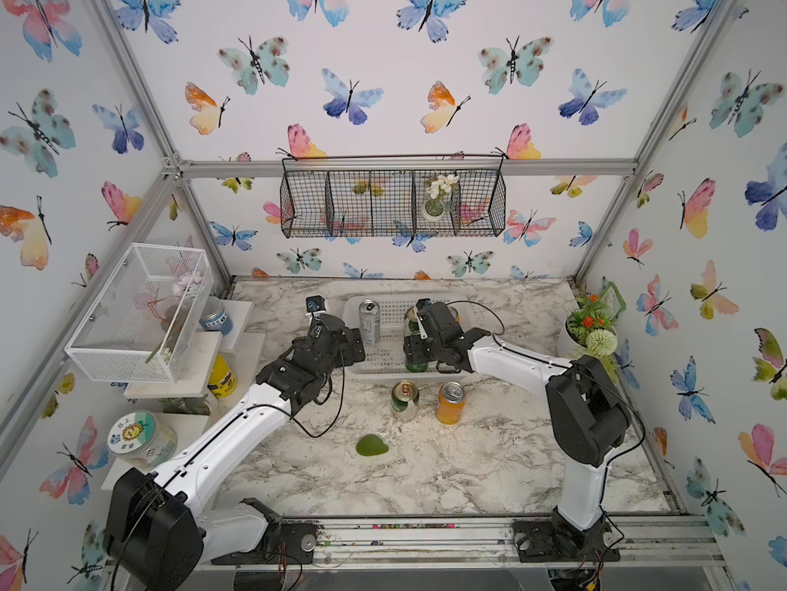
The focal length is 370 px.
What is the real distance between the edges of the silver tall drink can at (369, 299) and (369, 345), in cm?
14.0
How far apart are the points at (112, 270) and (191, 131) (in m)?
0.42
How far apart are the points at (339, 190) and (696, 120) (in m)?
0.82
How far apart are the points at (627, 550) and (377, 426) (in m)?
0.57
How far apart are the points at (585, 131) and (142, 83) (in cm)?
102.2
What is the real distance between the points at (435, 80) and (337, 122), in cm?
24.4
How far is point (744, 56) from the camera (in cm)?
75.5
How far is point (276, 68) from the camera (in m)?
0.81
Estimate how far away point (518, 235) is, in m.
1.13
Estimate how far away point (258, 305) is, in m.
1.17
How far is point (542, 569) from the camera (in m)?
0.72
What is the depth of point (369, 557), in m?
0.74
